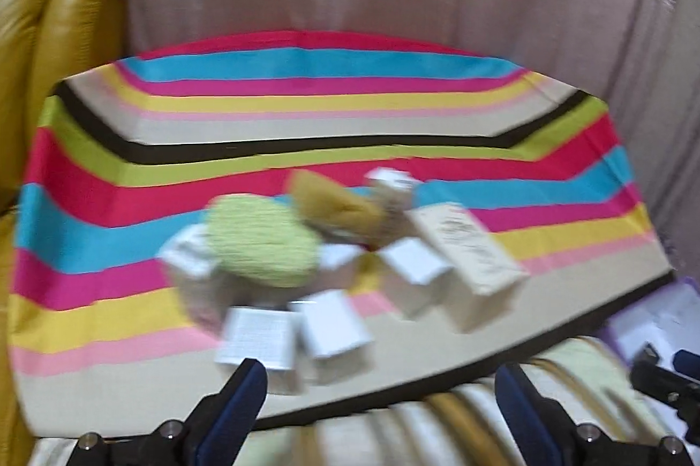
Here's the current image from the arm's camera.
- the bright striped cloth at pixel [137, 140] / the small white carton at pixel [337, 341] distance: 41 centimeters
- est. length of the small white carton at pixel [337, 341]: 6 centimeters
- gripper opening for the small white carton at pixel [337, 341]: 4 centimeters
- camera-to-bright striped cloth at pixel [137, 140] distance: 34 centimeters
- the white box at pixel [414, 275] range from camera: 23 centimeters
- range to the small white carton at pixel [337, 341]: 19 centimeters
